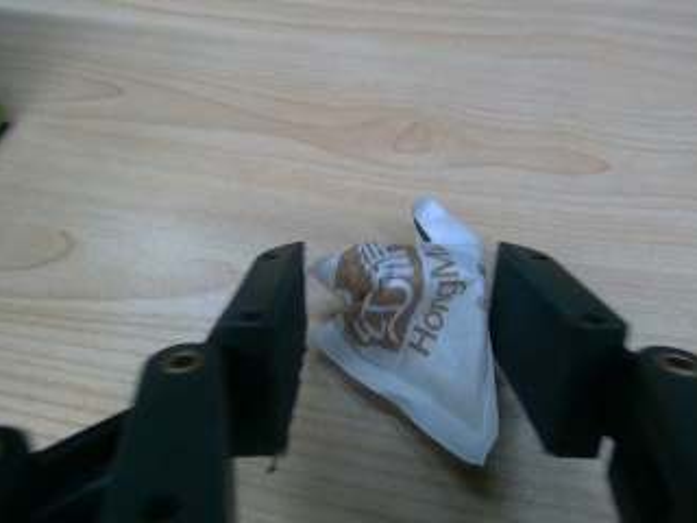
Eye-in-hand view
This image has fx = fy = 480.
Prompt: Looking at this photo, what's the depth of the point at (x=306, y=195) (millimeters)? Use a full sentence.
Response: The distance between the lens and the point at (x=306, y=195) is 139 millimeters.

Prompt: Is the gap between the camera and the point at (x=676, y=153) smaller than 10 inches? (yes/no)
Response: yes

